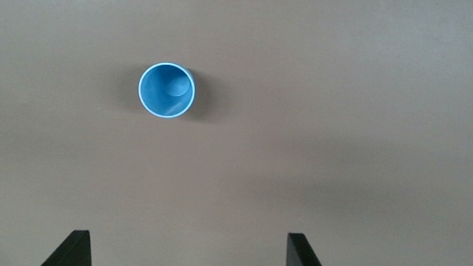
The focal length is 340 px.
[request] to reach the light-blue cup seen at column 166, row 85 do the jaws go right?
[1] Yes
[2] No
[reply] [2] No
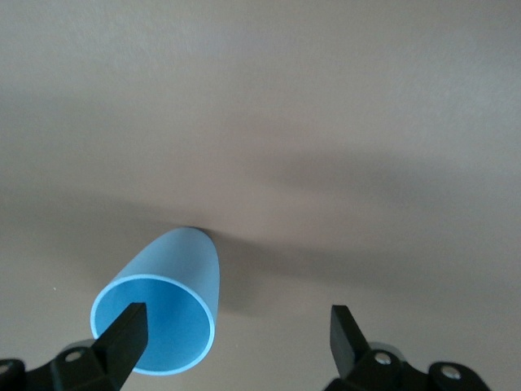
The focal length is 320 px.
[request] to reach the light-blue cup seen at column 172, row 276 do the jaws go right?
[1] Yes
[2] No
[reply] [2] No
